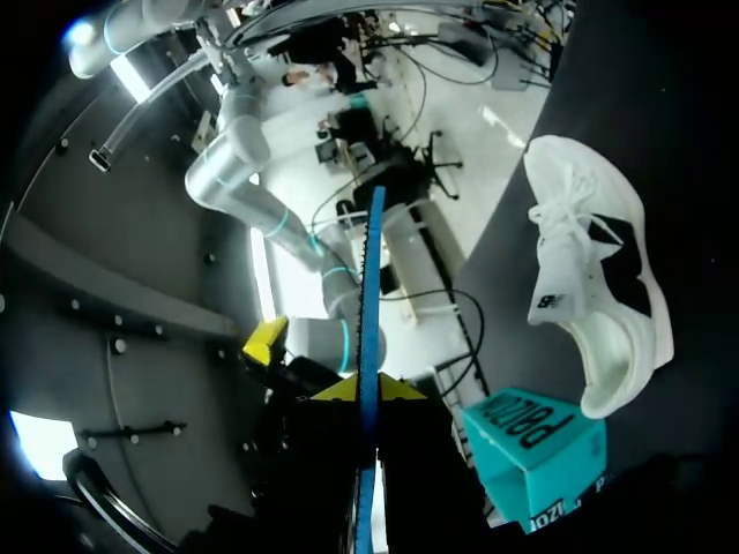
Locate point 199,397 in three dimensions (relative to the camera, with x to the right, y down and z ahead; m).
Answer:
(-1.959, 1.309, 2.060)

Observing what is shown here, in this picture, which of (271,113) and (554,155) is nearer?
(554,155)

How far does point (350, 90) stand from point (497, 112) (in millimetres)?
2392

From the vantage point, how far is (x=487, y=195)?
5.262ft

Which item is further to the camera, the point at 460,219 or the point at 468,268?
the point at 460,219

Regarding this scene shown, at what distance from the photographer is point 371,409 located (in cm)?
8.0

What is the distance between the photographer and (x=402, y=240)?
3.506m

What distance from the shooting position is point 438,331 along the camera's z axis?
301.6cm

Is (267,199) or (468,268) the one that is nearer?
(267,199)

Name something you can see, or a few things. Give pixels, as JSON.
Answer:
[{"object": "insole", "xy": [367, 346]}]

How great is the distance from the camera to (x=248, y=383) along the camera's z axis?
284.7 cm

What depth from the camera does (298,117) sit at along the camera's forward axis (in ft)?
13.046

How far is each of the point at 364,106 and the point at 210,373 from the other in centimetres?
497.3

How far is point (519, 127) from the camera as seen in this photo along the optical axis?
0.947 meters

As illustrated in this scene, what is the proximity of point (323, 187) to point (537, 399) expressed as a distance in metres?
4.142

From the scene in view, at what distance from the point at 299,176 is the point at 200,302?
279.1 cm

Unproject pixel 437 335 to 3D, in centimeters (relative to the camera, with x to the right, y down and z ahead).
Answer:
(85.5, 66.6, 300.3)

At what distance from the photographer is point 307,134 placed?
13.466ft
